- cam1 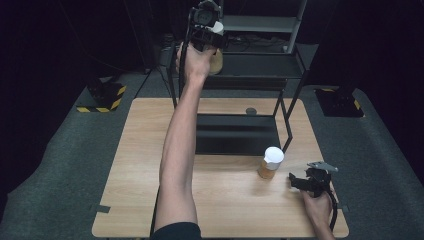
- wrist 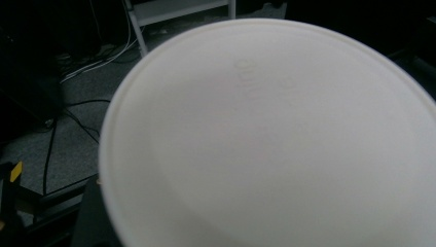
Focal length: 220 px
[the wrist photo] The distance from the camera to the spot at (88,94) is 1.55 metres.
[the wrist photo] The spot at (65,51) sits 1.85 metres from the camera.
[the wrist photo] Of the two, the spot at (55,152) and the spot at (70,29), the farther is the spot at (70,29).
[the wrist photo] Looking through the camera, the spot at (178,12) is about 1.63 metres away.
